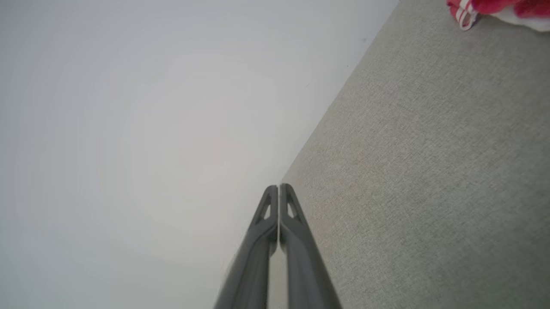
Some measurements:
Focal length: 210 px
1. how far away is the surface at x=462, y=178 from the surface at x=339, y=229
4.9 inches
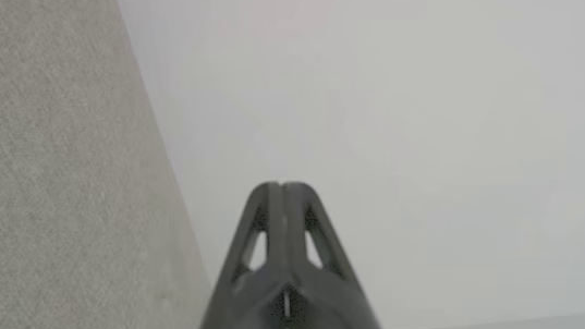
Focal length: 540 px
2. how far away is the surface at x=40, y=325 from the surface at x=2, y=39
5.1 inches
